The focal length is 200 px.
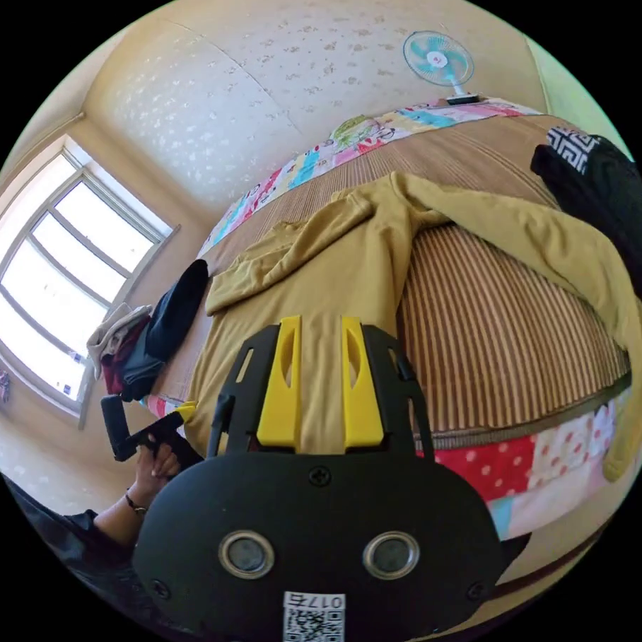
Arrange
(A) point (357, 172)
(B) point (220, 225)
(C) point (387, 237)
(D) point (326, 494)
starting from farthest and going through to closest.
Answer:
(B) point (220, 225) > (A) point (357, 172) > (C) point (387, 237) > (D) point (326, 494)

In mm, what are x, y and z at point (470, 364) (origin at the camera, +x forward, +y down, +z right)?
(130, 34, 120)

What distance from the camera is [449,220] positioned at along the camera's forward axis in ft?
0.679

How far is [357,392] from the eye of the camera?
74mm

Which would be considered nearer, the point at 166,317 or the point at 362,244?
the point at 362,244

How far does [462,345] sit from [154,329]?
72.7 centimetres

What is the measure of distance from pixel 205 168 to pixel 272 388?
74.66 inches

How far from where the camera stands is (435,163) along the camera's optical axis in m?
0.295

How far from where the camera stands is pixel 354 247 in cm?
27.4

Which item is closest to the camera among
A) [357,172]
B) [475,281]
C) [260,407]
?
[260,407]

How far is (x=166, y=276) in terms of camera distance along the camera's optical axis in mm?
1305

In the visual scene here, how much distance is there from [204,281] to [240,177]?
116.5cm

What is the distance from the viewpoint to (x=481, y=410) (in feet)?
0.356

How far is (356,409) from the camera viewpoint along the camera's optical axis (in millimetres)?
68

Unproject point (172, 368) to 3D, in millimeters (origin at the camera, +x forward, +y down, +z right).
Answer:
(472, 136, -434)

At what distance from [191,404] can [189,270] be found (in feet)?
1.753

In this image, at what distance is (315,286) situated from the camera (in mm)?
280

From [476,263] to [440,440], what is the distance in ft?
0.578

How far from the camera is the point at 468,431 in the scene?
0.106 metres

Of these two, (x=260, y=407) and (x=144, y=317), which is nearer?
(x=260, y=407)

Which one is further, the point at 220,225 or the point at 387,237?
the point at 220,225

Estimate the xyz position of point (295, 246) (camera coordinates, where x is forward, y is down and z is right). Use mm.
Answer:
(326, -128, -44)

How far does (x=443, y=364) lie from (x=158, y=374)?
0.778 m
